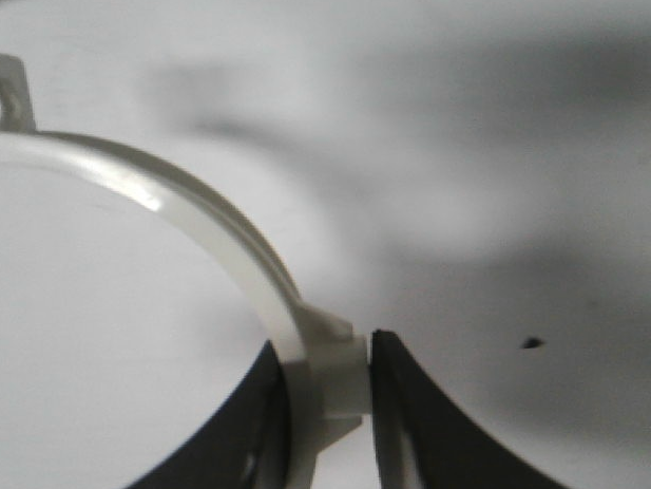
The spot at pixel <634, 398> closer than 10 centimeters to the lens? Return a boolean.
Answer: false
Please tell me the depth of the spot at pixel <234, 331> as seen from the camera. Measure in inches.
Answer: 6.7 inches
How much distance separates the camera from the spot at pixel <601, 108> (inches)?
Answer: 5.6 inches
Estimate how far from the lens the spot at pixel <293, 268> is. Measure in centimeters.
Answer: 16.4 centimeters
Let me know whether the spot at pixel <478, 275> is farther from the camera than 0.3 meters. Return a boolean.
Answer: false
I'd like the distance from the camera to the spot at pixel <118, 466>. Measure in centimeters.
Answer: 18.8 centimeters
